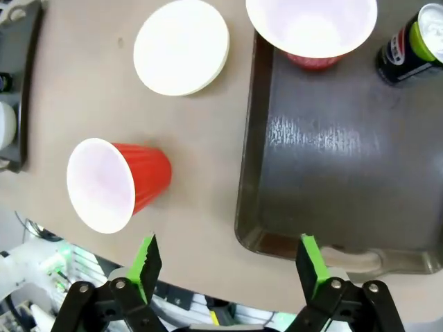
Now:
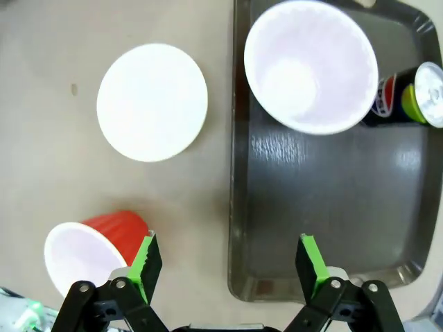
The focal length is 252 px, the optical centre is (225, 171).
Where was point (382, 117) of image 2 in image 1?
[398, 65]
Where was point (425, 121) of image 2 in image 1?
[434, 59]
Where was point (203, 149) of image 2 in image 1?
[227, 93]
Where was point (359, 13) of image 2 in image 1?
out of view
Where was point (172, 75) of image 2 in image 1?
[199, 23]
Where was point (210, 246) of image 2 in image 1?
[225, 188]
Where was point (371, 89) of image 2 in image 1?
[368, 22]
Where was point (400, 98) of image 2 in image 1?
[407, 39]
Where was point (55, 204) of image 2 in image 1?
hidden
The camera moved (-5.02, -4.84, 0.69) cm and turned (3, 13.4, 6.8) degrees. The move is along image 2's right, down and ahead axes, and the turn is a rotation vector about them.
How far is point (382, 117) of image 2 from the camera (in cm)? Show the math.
In image 1: (398, 65)
Lens distortion: too large to triangulate
Depth ≈ 20.3 cm
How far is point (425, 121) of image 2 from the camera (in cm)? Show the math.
In image 1: (434, 59)
Lens distortion: too large to triangulate
Depth ≈ 15.1 cm
